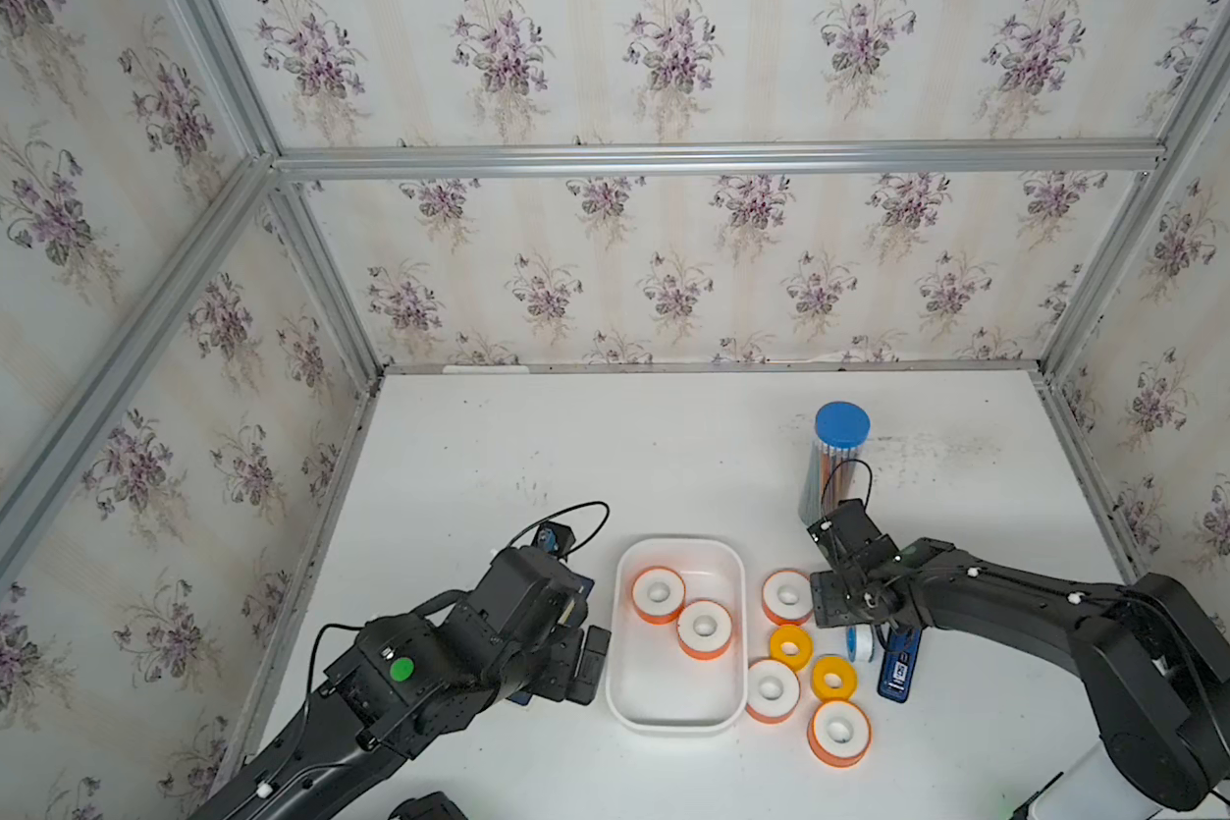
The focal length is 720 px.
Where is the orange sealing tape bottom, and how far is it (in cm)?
(839, 733), 84.5 cm
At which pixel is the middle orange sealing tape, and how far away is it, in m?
(659, 593), 0.950 m
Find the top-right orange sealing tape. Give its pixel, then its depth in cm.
(704, 628), 92.6 cm
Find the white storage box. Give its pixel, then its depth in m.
(677, 632), 0.901 m
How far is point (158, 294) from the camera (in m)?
0.755
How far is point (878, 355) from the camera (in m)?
1.272
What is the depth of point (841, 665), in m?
0.896
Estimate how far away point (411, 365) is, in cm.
125.7
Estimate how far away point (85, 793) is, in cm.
68.4
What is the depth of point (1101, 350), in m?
1.170
